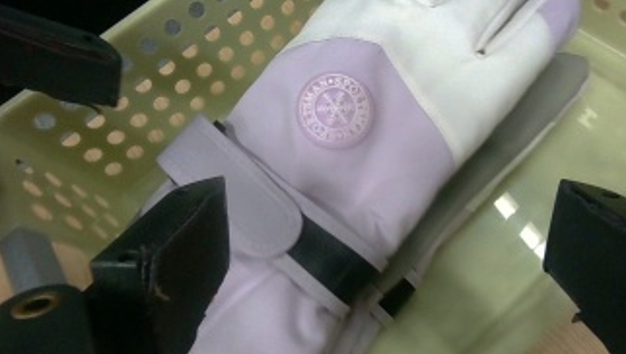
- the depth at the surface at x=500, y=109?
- 15.8 centimetres
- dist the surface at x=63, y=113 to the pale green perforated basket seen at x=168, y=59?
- 5.6 centimetres
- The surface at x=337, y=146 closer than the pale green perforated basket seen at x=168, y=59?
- yep
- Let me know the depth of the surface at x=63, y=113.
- 21.2 centimetres
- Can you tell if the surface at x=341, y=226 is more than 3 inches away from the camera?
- yep
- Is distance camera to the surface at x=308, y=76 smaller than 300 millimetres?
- yep
